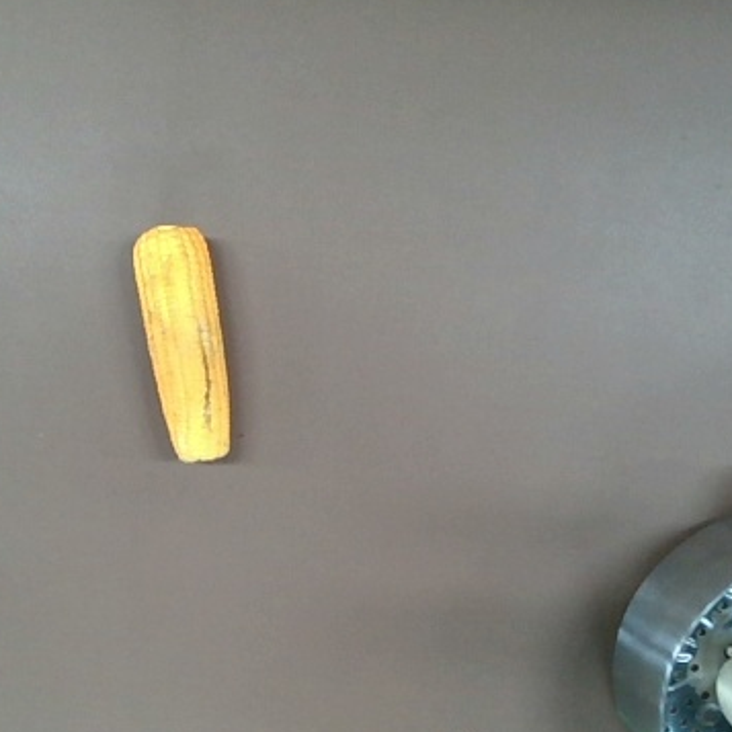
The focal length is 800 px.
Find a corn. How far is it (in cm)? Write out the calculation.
Pixel: (171, 255)
Opposite edges: (166, 227), (203, 460)
Size in pixels = sqrt((203 - 166)^2 + (460 - 227)^2) = 236 px
Actual size: about 15.2 cm
Depth = focal length * actual size / size in pixels = 800 * 15.2 / 236 = 51.5 cm
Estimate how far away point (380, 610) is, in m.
0.59
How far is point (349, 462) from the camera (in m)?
0.57
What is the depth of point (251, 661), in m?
0.60
